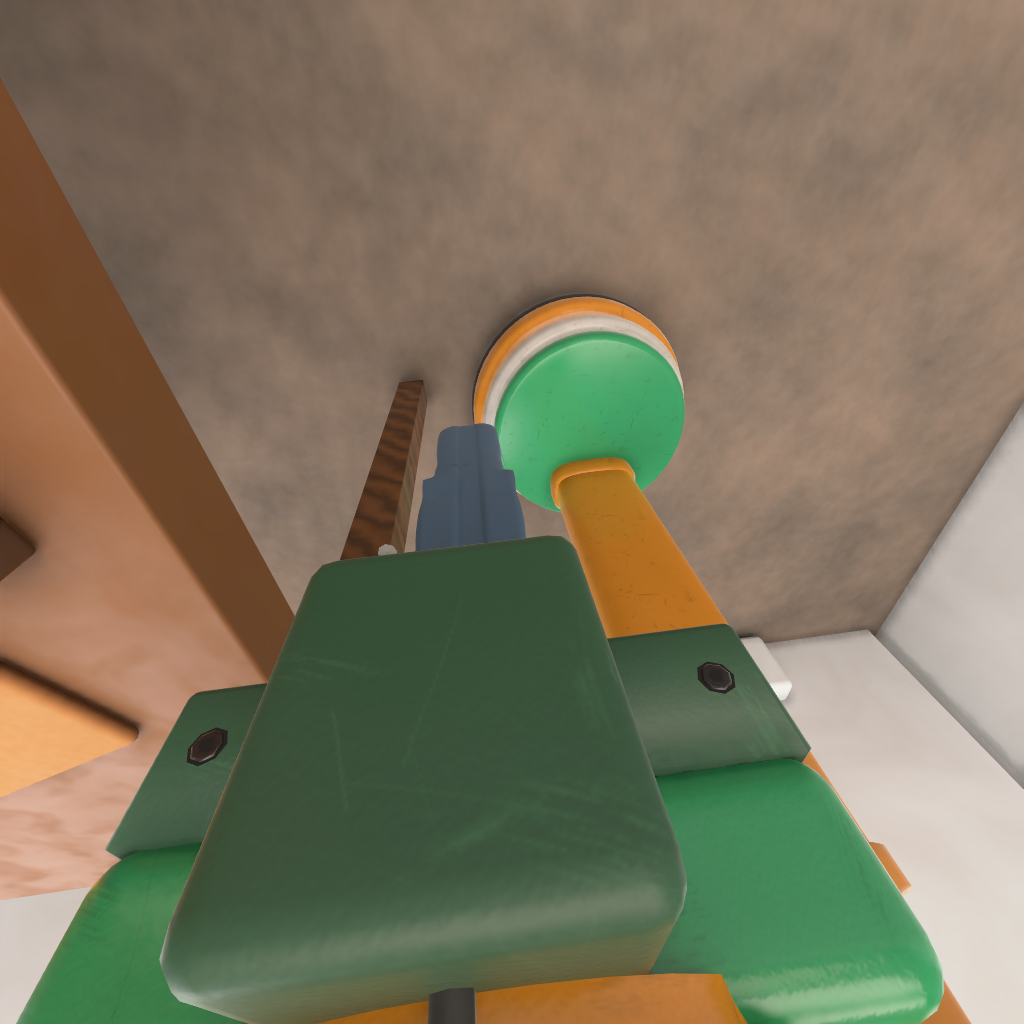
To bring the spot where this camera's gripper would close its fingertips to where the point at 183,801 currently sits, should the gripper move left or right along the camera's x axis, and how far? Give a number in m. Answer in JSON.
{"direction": "left", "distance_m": 0.022}

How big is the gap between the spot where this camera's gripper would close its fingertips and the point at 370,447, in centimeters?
86.4

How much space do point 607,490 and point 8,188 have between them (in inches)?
27.20

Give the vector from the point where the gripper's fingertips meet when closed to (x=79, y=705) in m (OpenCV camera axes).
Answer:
(-0.165, 0.106, 0.015)

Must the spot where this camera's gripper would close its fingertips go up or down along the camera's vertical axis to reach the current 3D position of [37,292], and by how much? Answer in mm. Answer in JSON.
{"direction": "up", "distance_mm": 30}

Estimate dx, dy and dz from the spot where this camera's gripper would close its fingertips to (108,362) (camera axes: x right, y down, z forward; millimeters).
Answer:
(-103, -19, -38)

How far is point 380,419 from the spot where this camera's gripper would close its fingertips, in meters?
0.831

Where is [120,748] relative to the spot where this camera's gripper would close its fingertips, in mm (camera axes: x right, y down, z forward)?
(-171, 139, 41)

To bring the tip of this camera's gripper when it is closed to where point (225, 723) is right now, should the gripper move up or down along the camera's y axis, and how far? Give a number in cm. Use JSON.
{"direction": "down", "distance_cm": 5.4}

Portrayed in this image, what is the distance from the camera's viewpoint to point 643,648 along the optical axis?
0.063 meters

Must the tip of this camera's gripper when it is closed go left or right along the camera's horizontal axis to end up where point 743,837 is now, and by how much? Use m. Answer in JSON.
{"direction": "right", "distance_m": 0.039}

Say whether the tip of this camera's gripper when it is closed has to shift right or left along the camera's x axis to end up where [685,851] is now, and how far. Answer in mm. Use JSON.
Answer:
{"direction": "right", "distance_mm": 33}

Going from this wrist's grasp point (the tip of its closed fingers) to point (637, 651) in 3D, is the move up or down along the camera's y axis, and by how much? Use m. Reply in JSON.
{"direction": "down", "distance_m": 0.046}

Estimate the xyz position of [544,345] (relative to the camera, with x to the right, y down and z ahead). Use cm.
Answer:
(5.4, -27.9, 72.4)

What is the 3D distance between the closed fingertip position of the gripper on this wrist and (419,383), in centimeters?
76.5

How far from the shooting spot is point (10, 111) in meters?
0.108

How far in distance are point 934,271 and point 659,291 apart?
1.875ft

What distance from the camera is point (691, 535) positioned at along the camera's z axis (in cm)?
121.9

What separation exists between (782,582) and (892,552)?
0.341 m

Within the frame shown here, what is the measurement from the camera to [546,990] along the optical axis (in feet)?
0.099
